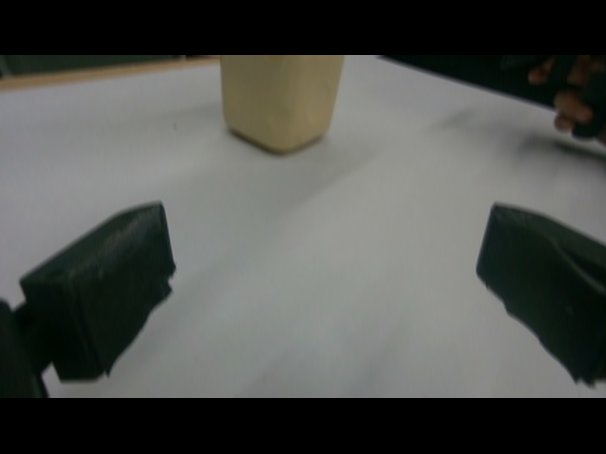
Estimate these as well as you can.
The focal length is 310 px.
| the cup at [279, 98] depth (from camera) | 0.229 metres |
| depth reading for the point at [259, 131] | 0.254 metres |
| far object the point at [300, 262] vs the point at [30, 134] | the point at [30, 134] |
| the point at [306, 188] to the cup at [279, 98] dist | 0.070 metres |
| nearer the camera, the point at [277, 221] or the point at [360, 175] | the point at [277, 221] |
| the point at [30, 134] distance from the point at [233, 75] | 0.161 metres |
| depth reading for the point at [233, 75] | 0.240 metres |
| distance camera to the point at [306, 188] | 0.232 metres |
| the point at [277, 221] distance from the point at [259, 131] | 0.096 metres |
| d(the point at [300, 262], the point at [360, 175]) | 0.116 metres |
